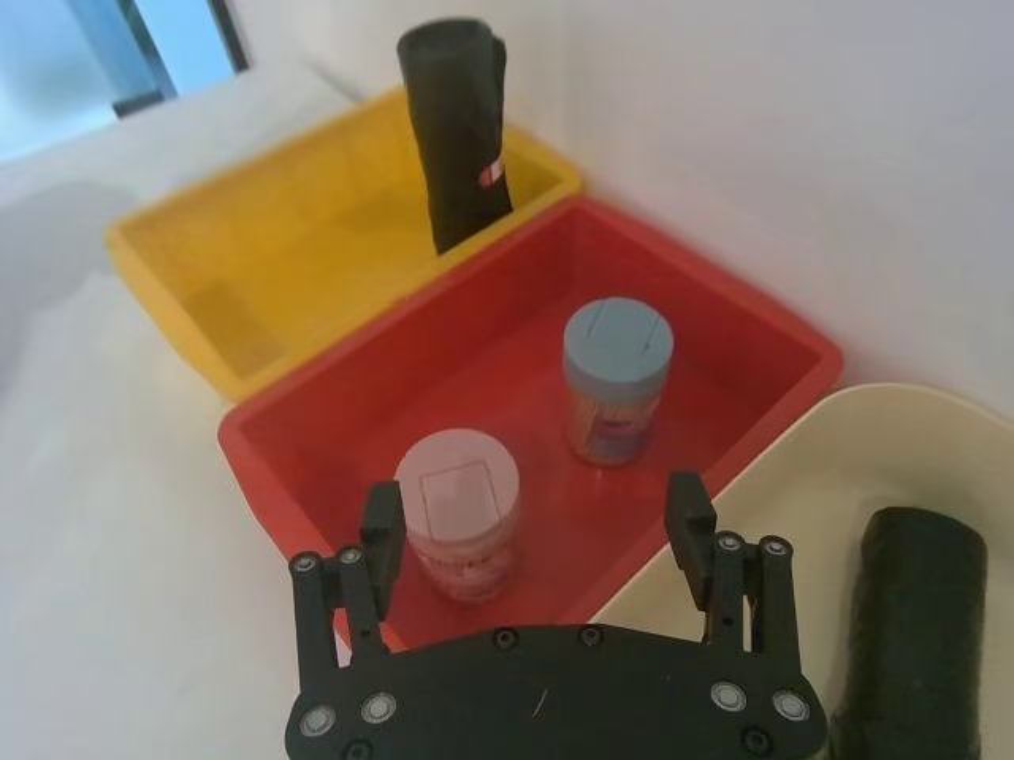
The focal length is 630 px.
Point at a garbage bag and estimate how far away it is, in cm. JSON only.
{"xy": [455, 133], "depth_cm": 31.2}
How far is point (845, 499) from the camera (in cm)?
30.6
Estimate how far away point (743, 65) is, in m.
0.27
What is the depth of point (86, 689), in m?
0.28
